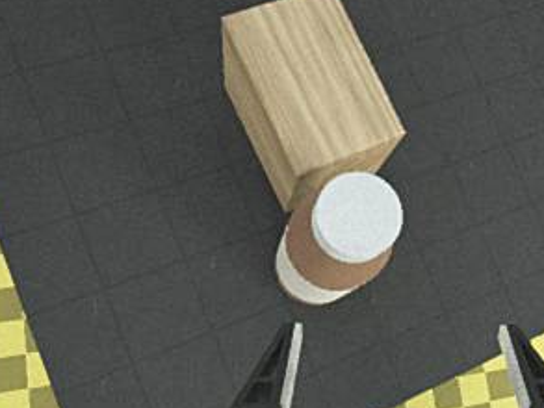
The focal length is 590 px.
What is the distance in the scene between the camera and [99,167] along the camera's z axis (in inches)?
12.89

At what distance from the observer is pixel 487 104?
0.35 metres

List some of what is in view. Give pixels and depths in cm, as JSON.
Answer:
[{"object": "bottle", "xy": [344, 232], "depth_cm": 19.8}, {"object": "block", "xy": [307, 93], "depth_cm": 26.6}]

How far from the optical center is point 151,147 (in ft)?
1.09

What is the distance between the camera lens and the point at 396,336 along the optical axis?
1.026ft

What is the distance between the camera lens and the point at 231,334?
0.31 meters

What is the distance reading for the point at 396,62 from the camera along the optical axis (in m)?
0.35

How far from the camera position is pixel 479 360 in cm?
31.1
